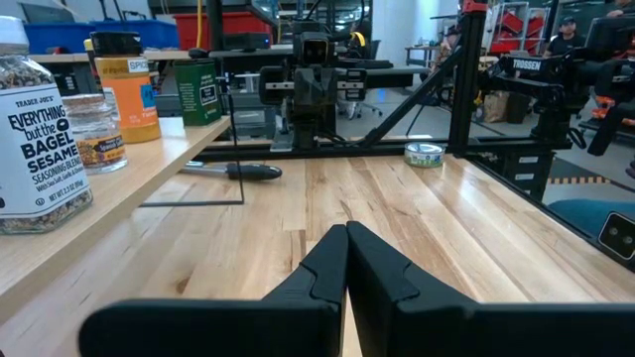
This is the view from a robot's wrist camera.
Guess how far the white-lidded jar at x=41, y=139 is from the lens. approx. 17 centimetres
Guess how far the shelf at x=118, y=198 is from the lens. approx. 21 centimetres
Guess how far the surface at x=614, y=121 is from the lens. approx. 62 centimetres
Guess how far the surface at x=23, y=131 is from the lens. approx. 16 centimetres
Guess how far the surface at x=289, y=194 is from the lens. approx. 56 centimetres
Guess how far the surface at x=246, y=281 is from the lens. approx. 36 centimetres
